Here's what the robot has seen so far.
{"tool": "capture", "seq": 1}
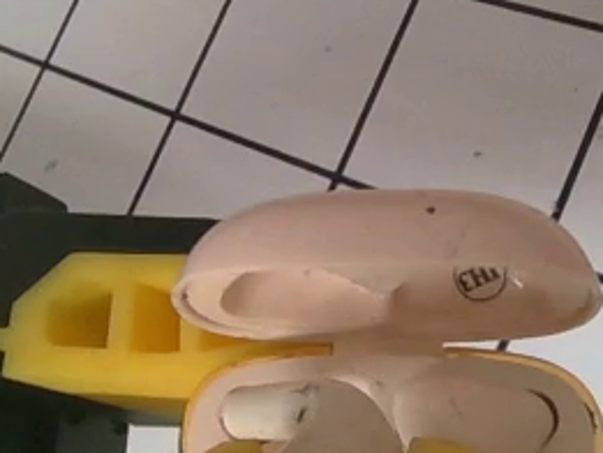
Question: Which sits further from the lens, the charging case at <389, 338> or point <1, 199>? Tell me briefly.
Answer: Point <1, 199> is the farther one.

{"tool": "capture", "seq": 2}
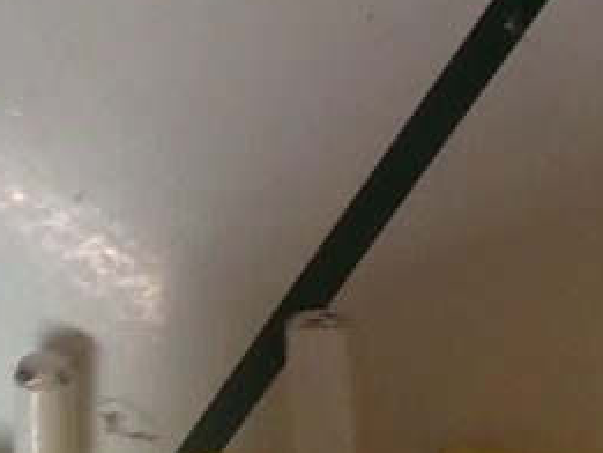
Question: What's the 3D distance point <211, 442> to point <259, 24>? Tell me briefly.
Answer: I get 4 cm.

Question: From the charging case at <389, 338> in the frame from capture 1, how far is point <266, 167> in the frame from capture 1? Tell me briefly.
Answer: Best guess: 32 cm.

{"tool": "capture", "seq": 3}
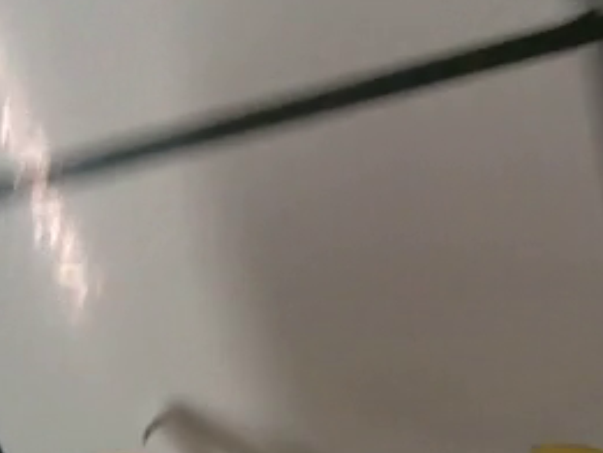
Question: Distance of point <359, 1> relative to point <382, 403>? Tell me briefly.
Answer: That's roughly 6 cm.

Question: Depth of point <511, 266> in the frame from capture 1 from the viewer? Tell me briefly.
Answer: I'd estimate 11 cm.

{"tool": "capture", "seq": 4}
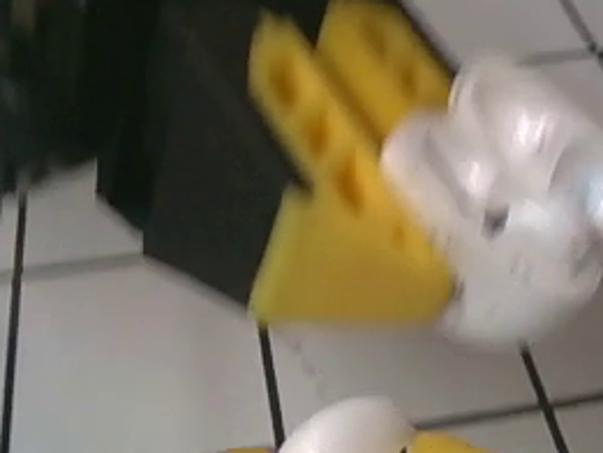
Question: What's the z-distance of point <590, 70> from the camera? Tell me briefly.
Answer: Depth: 47 cm.

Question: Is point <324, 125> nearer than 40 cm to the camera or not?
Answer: yes

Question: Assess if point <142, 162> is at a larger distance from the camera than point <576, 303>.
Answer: yes

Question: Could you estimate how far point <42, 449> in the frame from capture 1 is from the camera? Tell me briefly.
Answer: Close to 17 cm.

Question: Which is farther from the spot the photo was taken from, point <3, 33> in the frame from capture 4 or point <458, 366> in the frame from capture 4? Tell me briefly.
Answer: The more distant is point <458, 366> in the frame from capture 4.

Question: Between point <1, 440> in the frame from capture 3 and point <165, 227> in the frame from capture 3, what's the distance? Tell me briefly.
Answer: About 4 cm.

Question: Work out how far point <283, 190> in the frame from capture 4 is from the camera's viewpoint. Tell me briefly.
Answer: Around 17 cm.

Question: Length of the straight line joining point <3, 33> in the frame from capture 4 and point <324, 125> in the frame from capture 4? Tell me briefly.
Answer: The distance is about 7 cm.

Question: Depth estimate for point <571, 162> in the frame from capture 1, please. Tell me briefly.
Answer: It's about 37 cm away.

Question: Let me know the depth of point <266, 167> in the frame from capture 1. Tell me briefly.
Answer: That's 44 cm.

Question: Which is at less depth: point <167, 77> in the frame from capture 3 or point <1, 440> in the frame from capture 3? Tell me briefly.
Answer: The closer one is point <167, 77> in the frame from capture 3.

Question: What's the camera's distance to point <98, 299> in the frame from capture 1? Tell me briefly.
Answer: About 14 cm.

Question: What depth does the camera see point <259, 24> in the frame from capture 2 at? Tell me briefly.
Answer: It's about 8 cm away.

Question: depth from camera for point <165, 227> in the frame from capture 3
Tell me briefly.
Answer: Its depth is about 13 cm.

